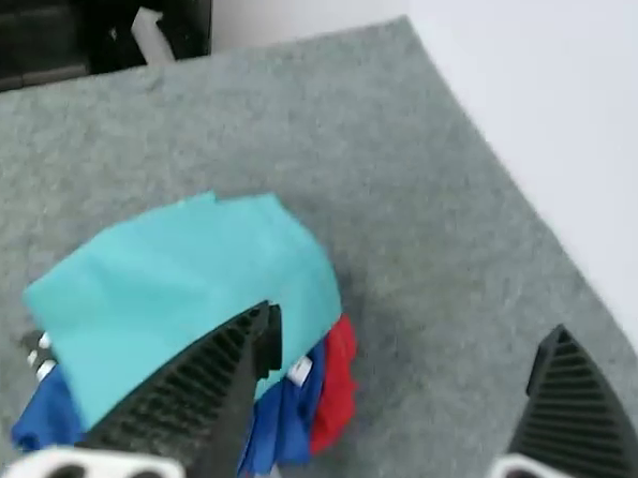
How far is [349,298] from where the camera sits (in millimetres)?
392

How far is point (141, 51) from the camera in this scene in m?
1.154

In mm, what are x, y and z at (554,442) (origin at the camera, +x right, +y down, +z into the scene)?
(40, 35, 84)

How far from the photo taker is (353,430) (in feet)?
1.160

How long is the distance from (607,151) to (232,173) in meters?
0.304

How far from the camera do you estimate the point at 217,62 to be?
18.37 inches

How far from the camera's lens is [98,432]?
83 millimetres

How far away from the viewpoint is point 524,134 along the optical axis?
1.487ft

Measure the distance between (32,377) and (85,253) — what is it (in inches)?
4.34

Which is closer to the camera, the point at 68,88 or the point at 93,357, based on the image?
the point at 93,357

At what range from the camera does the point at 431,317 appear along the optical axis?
395mm

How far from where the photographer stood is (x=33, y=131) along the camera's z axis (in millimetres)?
407

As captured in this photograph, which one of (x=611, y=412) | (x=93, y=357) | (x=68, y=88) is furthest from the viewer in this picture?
(x=68, y=88)

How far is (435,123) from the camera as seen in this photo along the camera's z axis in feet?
1.557

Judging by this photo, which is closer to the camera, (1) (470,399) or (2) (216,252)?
(2) (216,252)

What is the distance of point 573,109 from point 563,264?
13.1 cm

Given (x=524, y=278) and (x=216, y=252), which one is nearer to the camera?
(x=216, y=252)

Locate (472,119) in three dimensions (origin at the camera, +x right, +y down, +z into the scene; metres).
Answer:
(0.151, -0.118, 0.484)

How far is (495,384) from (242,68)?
359mm

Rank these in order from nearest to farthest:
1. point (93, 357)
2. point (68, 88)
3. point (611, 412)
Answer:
point (611, 412) < point (93, 357) < point (68, 88)

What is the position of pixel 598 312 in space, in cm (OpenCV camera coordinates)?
(23.5, 6.2, 41.7)

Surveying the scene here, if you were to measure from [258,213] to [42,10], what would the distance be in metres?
1.158

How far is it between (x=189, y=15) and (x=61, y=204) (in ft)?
3.000
